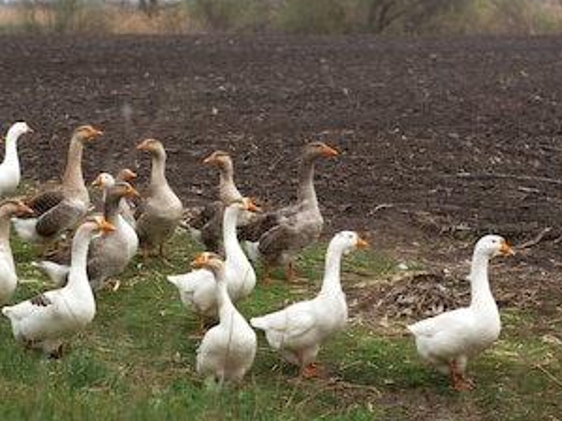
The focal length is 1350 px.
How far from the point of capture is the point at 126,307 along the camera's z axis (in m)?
10.0

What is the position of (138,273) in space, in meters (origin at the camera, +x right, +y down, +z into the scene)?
(-1.21, 0.54, 11.45)

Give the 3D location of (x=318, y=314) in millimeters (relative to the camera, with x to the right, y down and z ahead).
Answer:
(233, 649, 8445)

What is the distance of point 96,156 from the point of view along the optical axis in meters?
16.6

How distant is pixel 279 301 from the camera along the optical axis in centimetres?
1047

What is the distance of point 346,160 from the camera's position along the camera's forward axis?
53.7 feet

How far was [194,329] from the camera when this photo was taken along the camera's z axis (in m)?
9.81

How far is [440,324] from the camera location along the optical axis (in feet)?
27.5

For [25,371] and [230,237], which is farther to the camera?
[230,237]

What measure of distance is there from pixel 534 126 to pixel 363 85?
714cm

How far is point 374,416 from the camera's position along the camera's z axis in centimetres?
762

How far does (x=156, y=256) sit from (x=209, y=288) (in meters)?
2.79

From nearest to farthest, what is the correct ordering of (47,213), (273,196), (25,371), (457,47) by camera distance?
(25,371), (47,213), (273,196), (457,47)

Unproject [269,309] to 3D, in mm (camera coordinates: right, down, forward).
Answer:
(-86, 745, 10230)

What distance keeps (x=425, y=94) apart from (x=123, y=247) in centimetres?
1467

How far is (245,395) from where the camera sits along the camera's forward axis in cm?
765

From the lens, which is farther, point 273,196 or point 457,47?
point 457,47

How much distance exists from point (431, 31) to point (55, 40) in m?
21.1

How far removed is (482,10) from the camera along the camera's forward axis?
6237 centimetres

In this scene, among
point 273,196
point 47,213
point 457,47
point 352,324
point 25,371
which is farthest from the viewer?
point 457,47

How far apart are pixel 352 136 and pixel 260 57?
17123 millimetres

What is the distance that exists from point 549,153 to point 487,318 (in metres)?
8.99

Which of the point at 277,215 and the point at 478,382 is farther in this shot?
the point at 277,215
